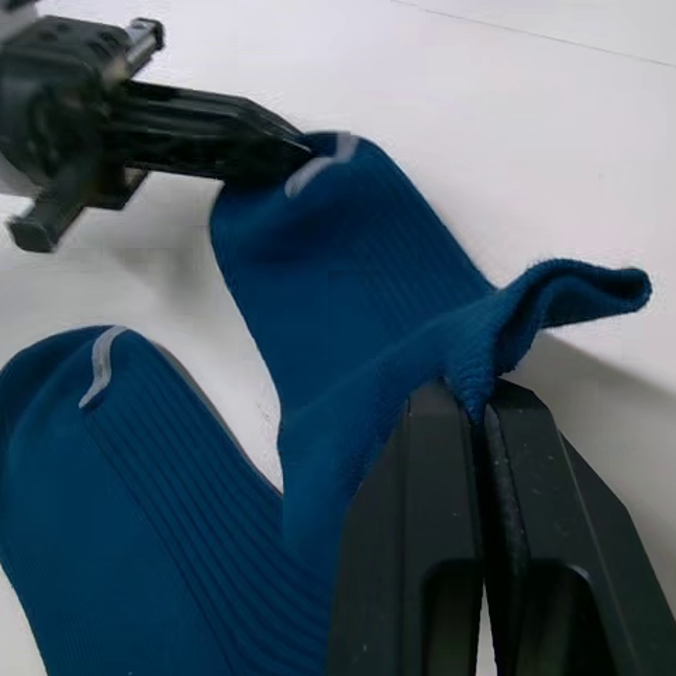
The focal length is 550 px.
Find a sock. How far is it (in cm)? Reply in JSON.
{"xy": [134, 527], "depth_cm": 17.2}
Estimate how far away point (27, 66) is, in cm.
17.3
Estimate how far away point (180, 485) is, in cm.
17.8
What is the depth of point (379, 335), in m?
0.18
